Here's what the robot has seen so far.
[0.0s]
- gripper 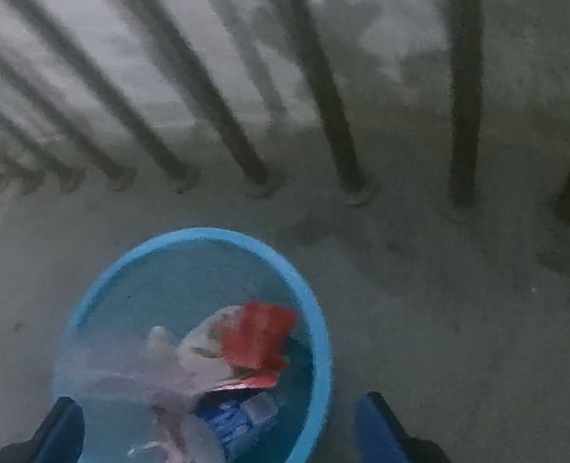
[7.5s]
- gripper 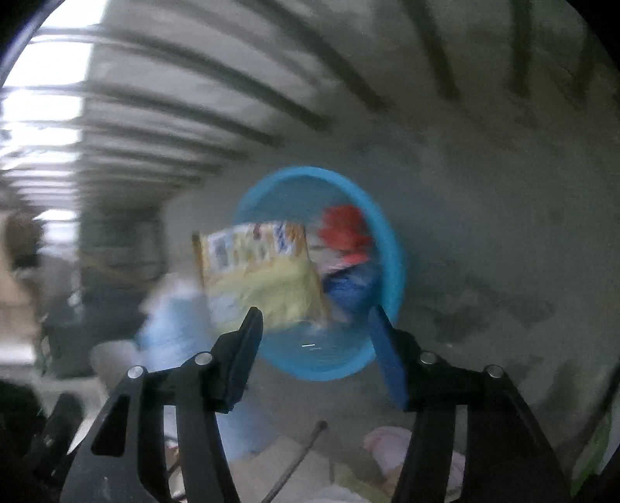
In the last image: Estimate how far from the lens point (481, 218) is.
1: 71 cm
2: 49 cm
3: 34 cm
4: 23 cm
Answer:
3
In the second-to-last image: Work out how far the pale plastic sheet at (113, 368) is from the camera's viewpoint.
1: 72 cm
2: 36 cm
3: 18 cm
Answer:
2
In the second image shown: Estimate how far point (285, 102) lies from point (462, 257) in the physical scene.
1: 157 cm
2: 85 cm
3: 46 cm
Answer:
3
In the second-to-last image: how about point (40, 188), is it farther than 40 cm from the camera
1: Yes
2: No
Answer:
1
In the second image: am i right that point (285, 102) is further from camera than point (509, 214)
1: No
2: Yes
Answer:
2
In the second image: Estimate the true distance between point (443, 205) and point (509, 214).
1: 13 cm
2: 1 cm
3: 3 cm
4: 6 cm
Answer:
1
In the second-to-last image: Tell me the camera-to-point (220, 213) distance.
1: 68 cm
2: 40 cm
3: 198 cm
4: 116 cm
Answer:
1
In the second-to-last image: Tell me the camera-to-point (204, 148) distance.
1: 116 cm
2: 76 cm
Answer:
2
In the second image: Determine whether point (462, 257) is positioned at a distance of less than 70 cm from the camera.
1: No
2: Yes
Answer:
2
